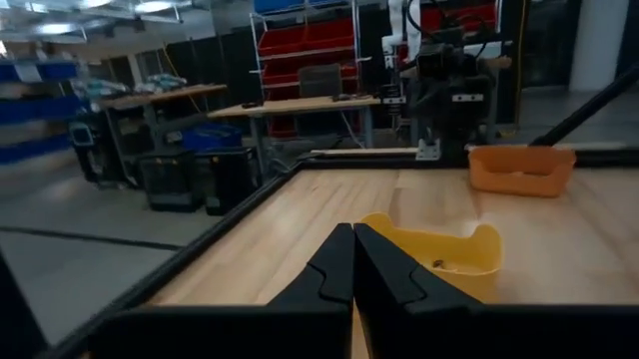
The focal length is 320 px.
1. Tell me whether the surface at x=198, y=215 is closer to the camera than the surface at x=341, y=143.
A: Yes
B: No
A
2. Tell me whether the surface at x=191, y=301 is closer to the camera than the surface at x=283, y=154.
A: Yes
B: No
A
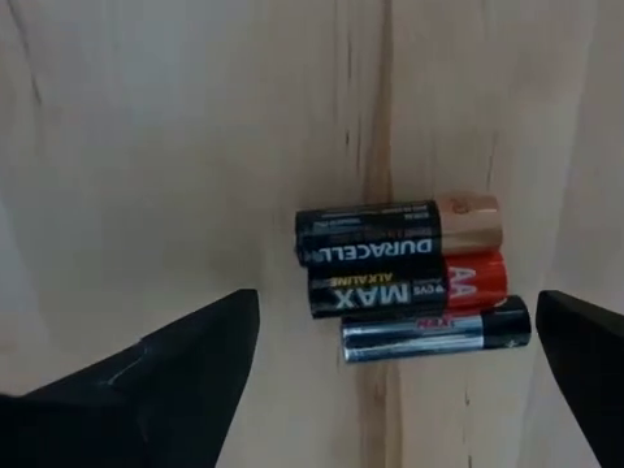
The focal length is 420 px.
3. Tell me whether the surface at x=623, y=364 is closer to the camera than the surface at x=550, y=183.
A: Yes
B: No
A
